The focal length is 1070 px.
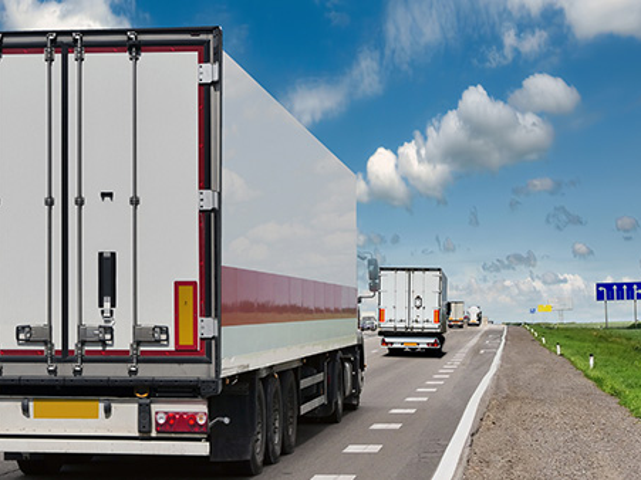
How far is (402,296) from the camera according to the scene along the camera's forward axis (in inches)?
1583

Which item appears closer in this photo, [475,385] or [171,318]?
[171,318]

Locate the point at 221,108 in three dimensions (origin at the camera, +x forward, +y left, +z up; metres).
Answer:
(9.17, 0.86, 1.13)

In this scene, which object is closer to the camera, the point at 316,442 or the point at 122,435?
the point at 122,435

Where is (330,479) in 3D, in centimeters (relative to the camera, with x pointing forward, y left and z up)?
(1041, -10, -233)

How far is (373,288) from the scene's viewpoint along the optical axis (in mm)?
18629

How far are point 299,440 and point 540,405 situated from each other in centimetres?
669

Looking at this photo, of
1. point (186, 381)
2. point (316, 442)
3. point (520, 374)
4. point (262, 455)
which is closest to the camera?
point (186, 381)

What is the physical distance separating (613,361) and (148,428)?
32.4 m

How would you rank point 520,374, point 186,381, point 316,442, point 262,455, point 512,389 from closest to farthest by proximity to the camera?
point 186,381
point 262,455
point 316,442
point 512,389
point 520,374

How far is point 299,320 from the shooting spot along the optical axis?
42.1 feet

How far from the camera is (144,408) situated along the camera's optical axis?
8960 mm

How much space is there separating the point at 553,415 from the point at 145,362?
32.1 feet

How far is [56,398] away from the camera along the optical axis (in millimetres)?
9108

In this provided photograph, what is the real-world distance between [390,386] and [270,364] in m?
13.8

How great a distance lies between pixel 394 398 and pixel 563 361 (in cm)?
1827

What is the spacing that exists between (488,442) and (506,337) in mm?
60530

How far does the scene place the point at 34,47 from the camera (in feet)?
30.7

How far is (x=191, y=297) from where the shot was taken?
899 cm

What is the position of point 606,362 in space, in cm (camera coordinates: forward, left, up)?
(3731, -989, -426)

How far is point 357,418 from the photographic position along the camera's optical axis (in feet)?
55.4

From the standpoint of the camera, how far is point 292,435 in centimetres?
1228

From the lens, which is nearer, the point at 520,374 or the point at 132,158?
the point at 132,158
